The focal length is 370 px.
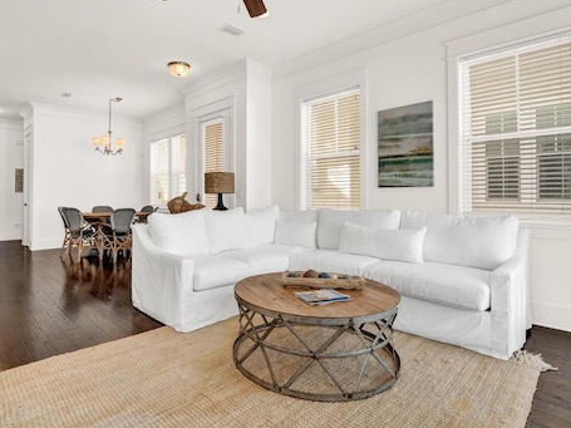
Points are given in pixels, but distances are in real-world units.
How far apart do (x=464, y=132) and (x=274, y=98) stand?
8.68ft

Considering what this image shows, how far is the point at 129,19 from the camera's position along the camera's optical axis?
143 inches

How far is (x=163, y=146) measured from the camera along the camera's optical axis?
26.0 ft

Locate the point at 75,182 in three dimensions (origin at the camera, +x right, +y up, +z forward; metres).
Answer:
(-4.44, 0.67, 7.44)

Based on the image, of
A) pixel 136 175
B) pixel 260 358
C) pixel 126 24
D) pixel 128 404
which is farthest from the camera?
pixel 136 175

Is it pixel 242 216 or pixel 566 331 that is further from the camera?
pixel 242 216

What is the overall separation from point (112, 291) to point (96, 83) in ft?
11.9

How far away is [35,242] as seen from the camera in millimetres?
6858

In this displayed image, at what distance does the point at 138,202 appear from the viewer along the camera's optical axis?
849cm

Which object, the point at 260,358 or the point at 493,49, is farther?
the point at 493,49

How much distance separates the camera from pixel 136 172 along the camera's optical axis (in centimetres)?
849

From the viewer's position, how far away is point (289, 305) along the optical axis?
211 centimetres

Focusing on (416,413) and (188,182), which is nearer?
(416,413)

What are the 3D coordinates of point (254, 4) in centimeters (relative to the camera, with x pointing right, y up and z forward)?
(-23, 148, 251)

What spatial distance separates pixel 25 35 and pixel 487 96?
194 inches

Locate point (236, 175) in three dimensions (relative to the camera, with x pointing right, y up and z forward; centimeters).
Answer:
(-72, 56, 523)

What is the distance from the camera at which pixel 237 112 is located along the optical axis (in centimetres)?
514

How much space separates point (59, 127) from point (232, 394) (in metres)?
7.21

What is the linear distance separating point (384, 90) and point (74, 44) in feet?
12.2

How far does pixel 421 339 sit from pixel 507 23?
9.20ft

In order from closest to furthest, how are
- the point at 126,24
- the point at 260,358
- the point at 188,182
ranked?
the point at 260,358 < the point at 126,24 < the point at 188,182

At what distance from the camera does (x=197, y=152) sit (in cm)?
595

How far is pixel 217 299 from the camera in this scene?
3103 mm
